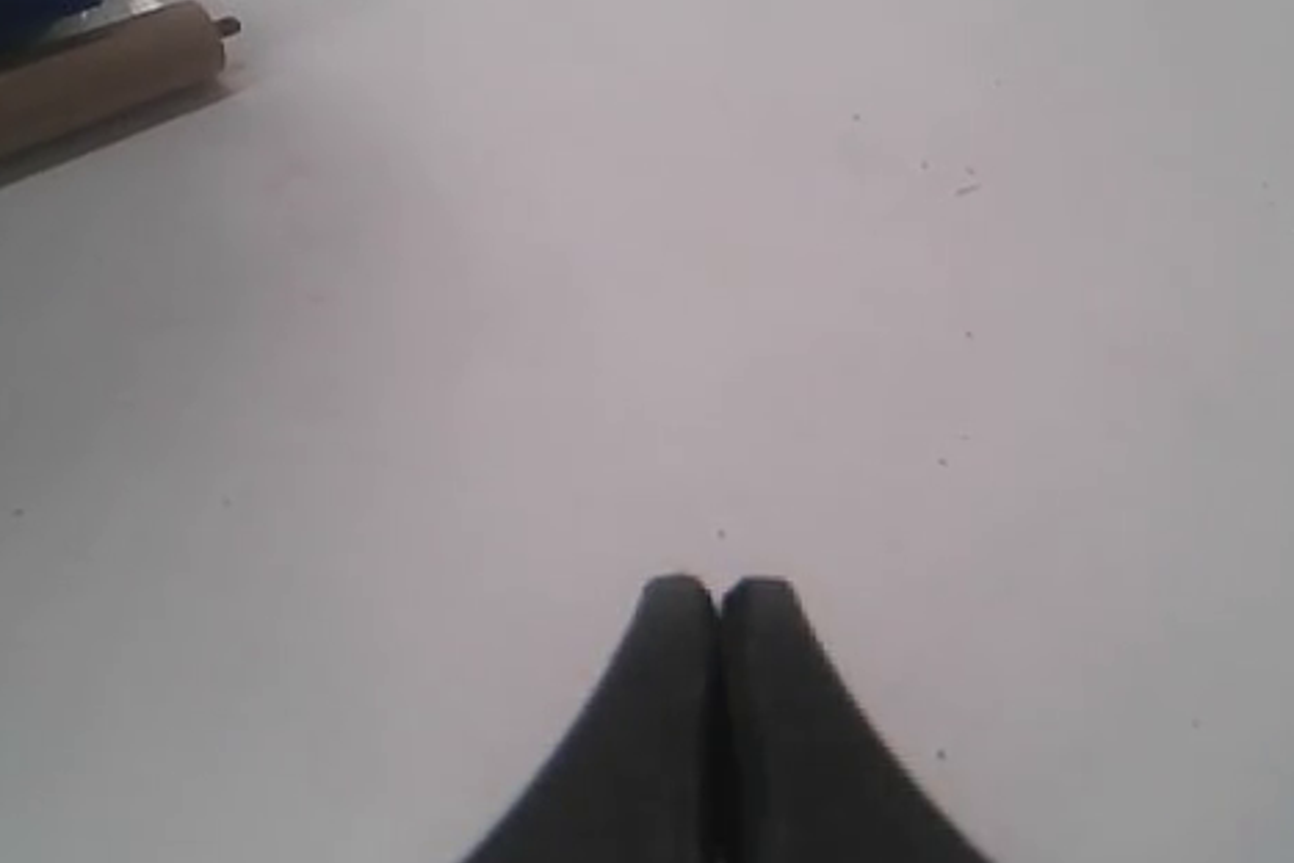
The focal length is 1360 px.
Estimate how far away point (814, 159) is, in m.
0.453
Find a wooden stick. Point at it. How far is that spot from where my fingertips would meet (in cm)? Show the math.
Where the fingertips would meet: at (720, 677), depth: about 12.0 cm
Wooden stick: at (15, 112), depth: about 39.3 cm
Ahead = object depth - fingertip depth = 39.3 - 12.0 = 27.3 cm
Right of the fingertips: about -19.8 cm
Down from the fingertips: about -9.0 cm
Straight-line distance = sqrt(ahead^2 + right^2 + down^2) = sqrt(27.3^2 + (-19.8)^2 + (-9.0)^2) = 34.9 cm
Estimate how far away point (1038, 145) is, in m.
0.482
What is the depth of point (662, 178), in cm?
43.3
